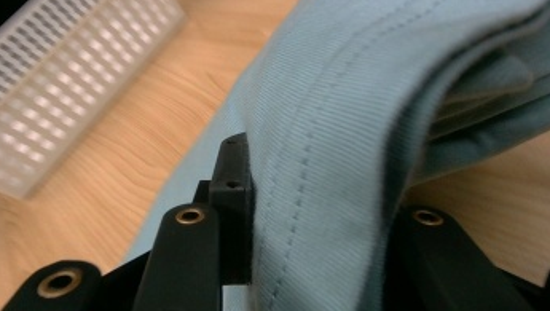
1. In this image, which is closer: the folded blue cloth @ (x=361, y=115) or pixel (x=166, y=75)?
the folded blue cloth @ (x=361, y=115)
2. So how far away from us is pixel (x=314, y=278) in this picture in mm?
66 mm
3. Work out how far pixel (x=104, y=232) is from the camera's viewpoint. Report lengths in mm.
259 mm
